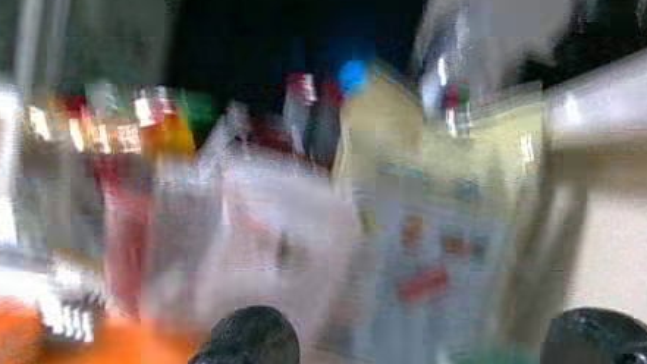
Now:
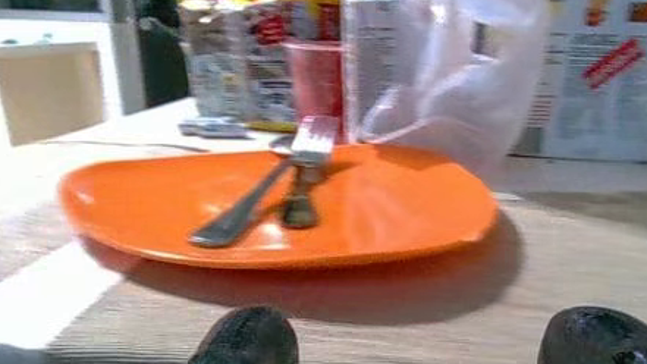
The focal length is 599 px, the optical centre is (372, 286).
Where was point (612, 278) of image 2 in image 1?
out of view
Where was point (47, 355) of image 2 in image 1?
out of view
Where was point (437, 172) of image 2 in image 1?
out of view
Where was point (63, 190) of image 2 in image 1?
out of view
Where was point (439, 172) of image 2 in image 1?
out of view
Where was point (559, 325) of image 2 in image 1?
on the gripper
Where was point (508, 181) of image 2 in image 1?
out of view
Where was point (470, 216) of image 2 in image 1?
out of view
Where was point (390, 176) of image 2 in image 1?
out of view
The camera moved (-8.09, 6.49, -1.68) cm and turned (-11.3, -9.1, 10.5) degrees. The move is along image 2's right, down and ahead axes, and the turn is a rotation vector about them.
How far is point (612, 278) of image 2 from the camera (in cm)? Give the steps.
Match in image 1: out of view, so can't triangulate
Estimated depth ≈ 26.1 cm
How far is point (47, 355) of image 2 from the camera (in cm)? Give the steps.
Match in image 1: out of view, so can't triangulate
Estimated depth ≈ 19.6 cm
